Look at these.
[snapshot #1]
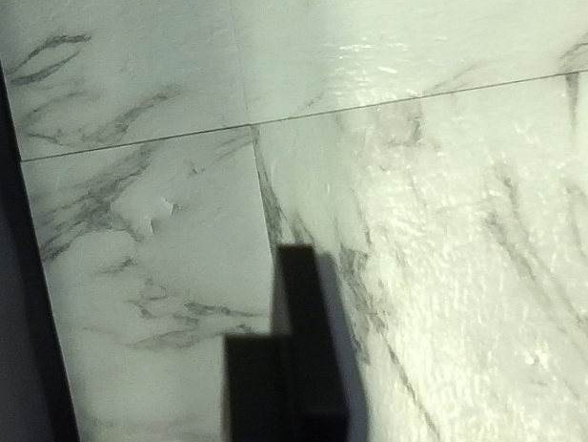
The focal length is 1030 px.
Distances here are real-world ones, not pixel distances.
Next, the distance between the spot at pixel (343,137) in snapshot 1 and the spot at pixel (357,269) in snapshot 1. Approximately 0.078 m.
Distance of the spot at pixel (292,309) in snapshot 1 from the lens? The camera is 0.124 m from the spot at pixel (292,309) in snapshot 1.
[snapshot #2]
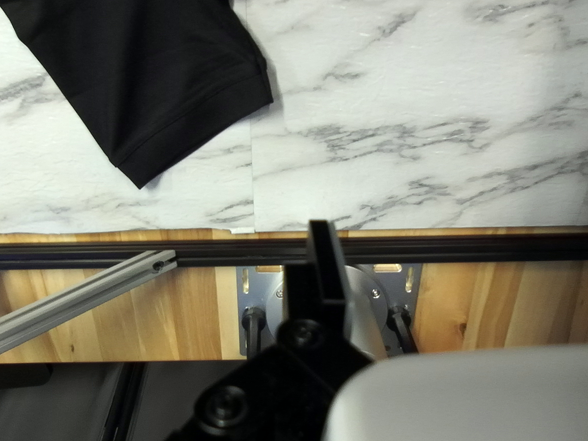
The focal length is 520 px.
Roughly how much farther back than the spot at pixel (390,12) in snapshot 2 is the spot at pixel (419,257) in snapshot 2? Close to 0.094 m.
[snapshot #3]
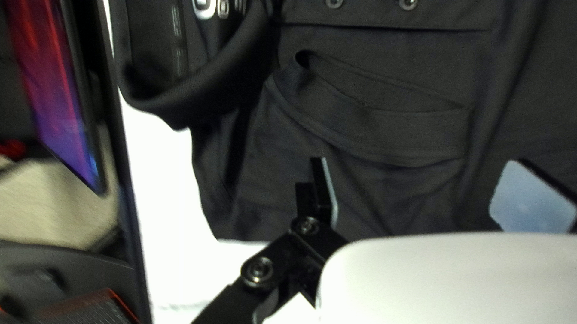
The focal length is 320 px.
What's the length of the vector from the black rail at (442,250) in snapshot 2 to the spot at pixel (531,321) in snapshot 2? They're about 0.152 m apart.
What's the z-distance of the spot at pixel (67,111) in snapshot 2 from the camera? It's 0.440 m away.
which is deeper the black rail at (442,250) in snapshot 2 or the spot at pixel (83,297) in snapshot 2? The black rail at (442,250) in snapshot 2, I'd say.
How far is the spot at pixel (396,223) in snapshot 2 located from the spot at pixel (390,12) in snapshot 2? Approximately 0.188 m.
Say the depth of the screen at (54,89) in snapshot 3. It's 0.337 m away.
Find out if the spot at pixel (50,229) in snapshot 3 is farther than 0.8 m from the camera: yes
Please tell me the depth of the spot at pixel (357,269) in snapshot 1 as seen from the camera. Roughly 0.610 m.
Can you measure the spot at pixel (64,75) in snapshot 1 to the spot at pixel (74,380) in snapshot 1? Best guess: 0.200 m.
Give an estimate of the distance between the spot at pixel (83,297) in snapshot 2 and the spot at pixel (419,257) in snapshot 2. It's about 0.312 m.
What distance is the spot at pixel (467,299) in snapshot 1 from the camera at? The depth is 0.598 m.
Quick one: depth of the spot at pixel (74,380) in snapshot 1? Roughly 0.672 m from the viewpoint.
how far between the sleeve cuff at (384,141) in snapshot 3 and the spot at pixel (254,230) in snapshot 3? Around 0.150 m, point to point.
